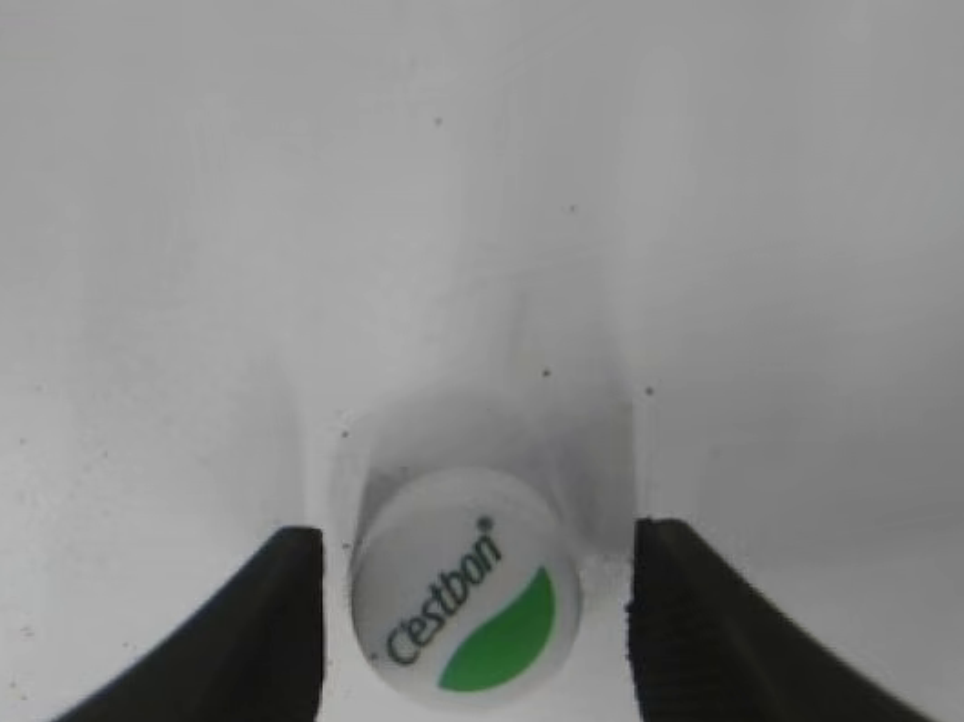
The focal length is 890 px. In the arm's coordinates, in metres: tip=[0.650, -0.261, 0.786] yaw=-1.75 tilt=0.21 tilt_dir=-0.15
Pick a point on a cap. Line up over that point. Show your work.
Cap: pixel (465, 608)
Where the gripper would land: (482, 592)
Error right in the image ≈ -0.003 m
Error up in the image ≈ 0.003 m
Image right, in the arm's axes = (cos(yaw), sin(yaw)) = (cos(-1.75), sin(-1.75)) = (-0.178, -0.984)
Image up, in the arm's axes = (-sin(yaw), cos(yaw)) = (0.984, -0.178)
Move = error right · image right + error up · image up = -0.003 · (-0.178, -0.984) + 0.003 · (0.984, -0.178) = (0.003, 0.002) m
New position = tip + move = (0.650, -0.261) + (0.003, 0.002) = (0.653, -0.259) m
Length of the move = √(0.003² + 0.002²) = 0.004 m
Lined up already (within 0.02 m)? 0.004 < 0.02, so yes
